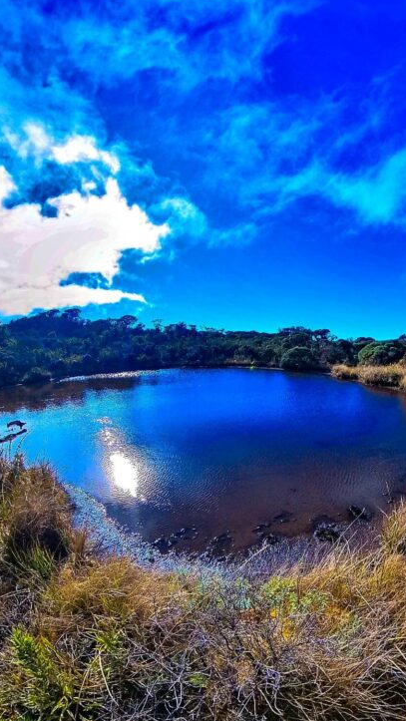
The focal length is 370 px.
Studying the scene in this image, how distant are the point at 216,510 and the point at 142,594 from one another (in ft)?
10.0

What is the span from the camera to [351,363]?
73.6ft

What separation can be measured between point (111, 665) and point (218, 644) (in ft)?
2.31

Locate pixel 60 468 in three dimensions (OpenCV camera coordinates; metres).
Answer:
(-2.97, 2.34, 8.01)

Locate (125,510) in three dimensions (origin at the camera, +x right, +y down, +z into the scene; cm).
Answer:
(-127, 255, 620)

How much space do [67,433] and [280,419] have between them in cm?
614

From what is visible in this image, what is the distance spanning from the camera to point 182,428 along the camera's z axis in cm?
1043

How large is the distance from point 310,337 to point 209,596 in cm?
2743

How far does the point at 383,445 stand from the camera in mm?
8297

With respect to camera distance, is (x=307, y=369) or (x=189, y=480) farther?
(x=307, y=369)

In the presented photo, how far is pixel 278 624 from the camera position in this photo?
94.1 inches

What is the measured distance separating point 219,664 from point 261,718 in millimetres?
383

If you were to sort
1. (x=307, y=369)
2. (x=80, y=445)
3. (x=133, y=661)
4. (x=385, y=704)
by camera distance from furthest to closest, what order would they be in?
(x=307, y=369) → (x=80, y=445) → (x=133, y=661) → (x=385, y=704)

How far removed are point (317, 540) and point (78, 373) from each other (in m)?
21.3

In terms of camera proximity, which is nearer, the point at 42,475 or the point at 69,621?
the point at 69,621

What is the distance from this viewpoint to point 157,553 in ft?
16.1

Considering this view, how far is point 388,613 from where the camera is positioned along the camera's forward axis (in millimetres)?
2500

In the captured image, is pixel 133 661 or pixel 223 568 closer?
pixel 133 661

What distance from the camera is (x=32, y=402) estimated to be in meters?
15.4

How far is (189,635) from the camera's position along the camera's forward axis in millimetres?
2487

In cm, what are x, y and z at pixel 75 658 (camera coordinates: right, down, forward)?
(-85, 203, 246)

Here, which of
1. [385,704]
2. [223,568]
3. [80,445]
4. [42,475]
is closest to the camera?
[385,704]

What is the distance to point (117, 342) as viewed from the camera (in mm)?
29463
